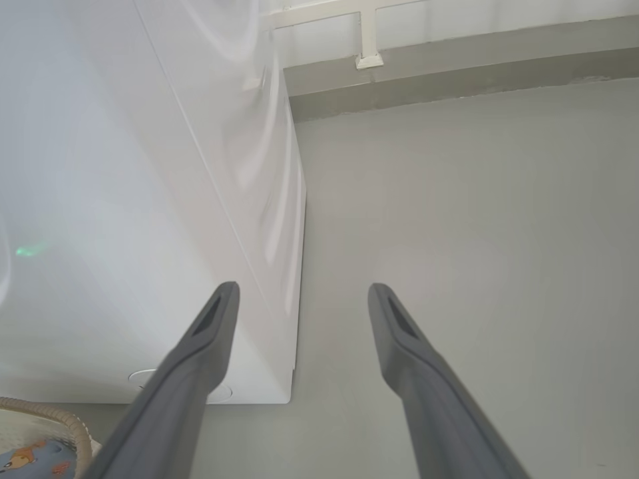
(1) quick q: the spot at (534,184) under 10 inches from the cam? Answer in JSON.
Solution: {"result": false}
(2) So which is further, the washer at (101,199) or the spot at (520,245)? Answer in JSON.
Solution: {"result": "spot at (520,245)"}
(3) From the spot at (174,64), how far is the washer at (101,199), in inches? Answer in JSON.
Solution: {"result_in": 3.1}
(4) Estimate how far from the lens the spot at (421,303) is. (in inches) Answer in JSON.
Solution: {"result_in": 18.1}
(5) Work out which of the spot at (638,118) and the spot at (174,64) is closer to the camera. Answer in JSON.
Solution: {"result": "spot at (174,64)"}
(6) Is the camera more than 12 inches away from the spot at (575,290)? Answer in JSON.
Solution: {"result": true}
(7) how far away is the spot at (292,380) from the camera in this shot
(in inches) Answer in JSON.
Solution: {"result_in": 16.0}
